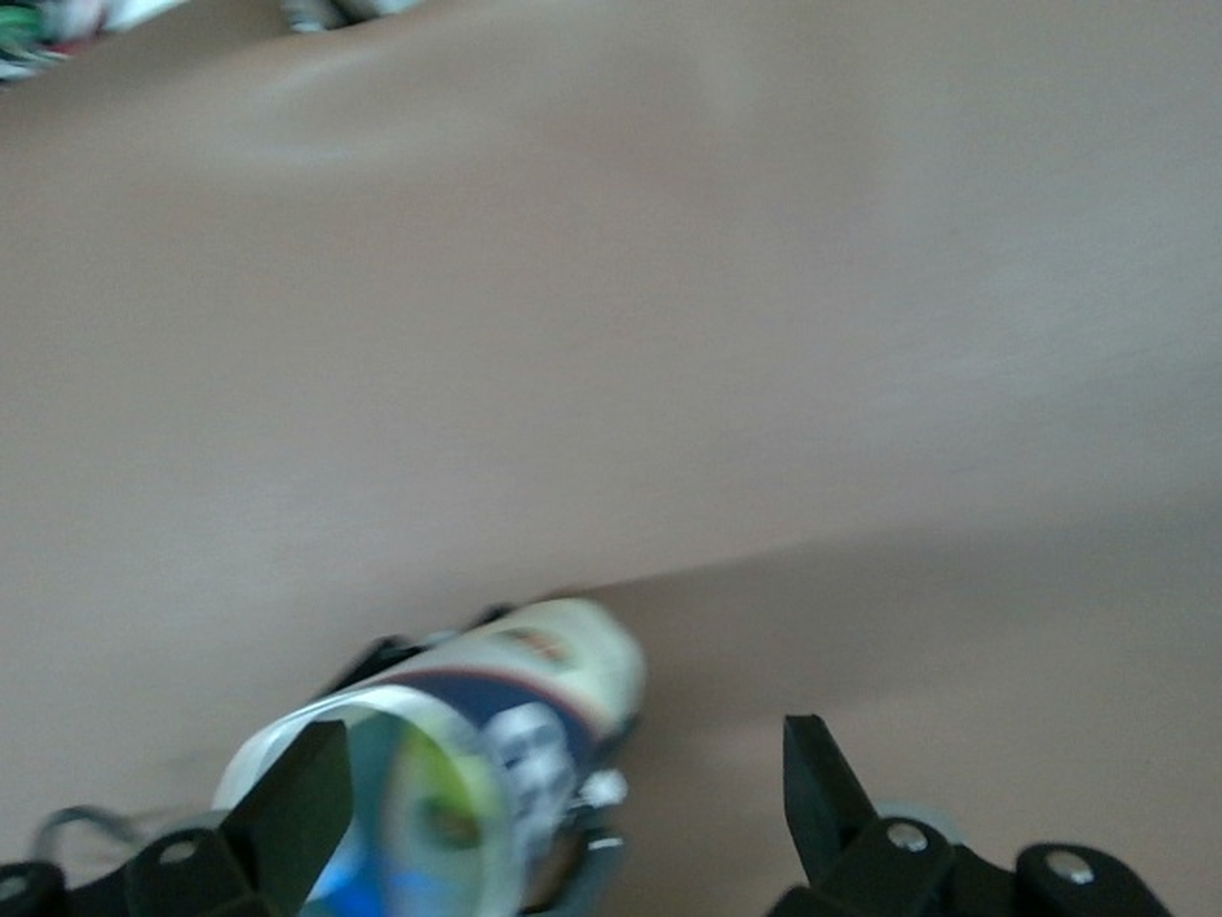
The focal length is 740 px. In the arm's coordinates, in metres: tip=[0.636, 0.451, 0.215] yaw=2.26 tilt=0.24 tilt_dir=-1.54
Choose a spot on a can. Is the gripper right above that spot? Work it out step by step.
Can: pixel (447, 763)
Going straight down, the gripper lands at: (670, 590)
Offset right in the picture: about -0.031 m
Offset up in the picture: about -0.011 m
Picture right, in the arm's axes = (cos(yaw), sin(yaw)) = (cos(2.26), sin(2.26)) = (-0.636, 0.772)
Picture up, in the arm's axes = (-sin(yaw), cos(yaw)) = (-0.772, -0.636)
Move = offset right * picture right + offset up * picture up = -0.031 * (-0.636, 0.772) + (-0.011) * (-0.772, -0.636) = (0.028, -0.017) m
Target = tip + move = (0.636, 0.451) + (0.028, -0.017) = (0.664, 0.434) m
Distance to move = sqrt(0.028^2 + (-0.017)^2) = 0.033 m
Lined up (within 0.02 m)? 0.033 >= 0.02, so no
